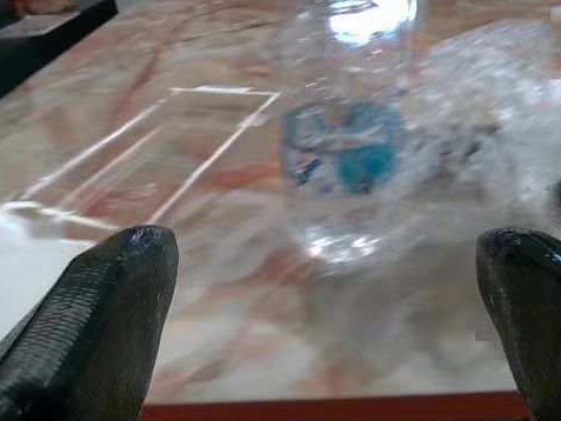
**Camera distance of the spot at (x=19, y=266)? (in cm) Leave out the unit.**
22.9

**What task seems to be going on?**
Possibly reaching for a clear bottle

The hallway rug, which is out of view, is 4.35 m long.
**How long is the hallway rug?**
4.35 m

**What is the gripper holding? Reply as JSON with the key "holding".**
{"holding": null}

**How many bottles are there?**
There is one bottle.

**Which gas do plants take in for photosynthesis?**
Carbon dioxide

